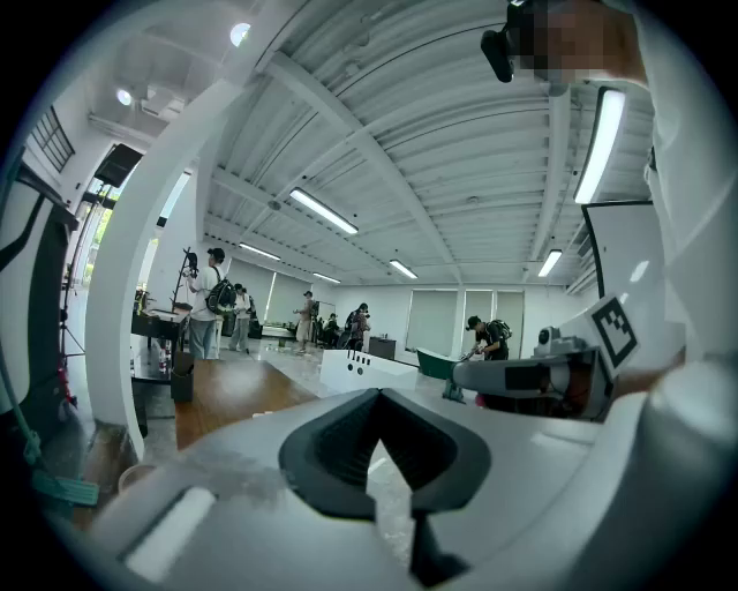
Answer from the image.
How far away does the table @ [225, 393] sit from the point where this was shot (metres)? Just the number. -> 0.53
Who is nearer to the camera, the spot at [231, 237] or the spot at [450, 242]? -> spot at [450, 242]
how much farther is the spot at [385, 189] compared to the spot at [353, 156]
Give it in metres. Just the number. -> 0.48
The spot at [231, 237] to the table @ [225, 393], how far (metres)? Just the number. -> 5.13
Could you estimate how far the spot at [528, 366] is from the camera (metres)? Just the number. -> 0.11
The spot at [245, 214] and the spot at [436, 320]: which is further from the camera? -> spot at [436, 320]
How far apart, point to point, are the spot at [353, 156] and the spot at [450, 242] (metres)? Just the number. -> 2.27
